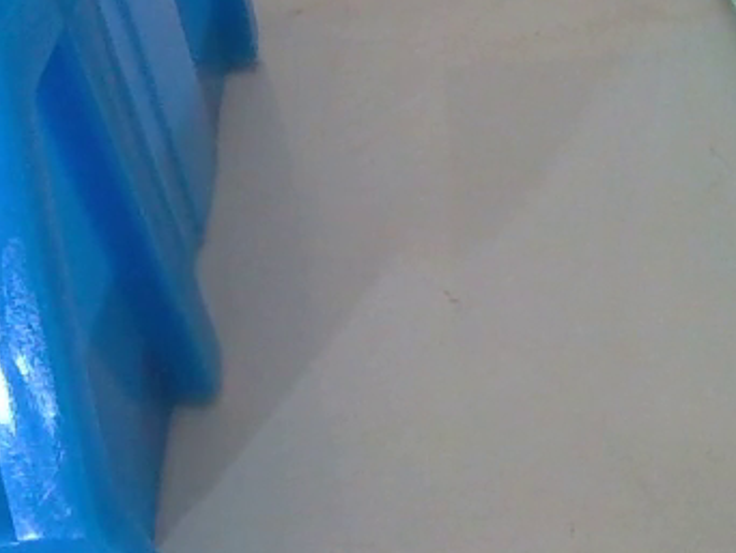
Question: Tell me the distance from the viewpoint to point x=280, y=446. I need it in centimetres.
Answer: It's 19.3 cm away.

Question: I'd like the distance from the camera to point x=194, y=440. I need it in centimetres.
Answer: Estimated at 19.6 cm.

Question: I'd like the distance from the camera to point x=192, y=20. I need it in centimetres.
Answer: 24.9 cm, roughly.

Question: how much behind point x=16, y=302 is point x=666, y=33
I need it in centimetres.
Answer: Just about 17.2 cm.

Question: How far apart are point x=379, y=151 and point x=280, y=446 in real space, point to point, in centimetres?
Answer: roughly 10.3 cm

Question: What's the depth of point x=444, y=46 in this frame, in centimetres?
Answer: Depth: 29.1 cm.

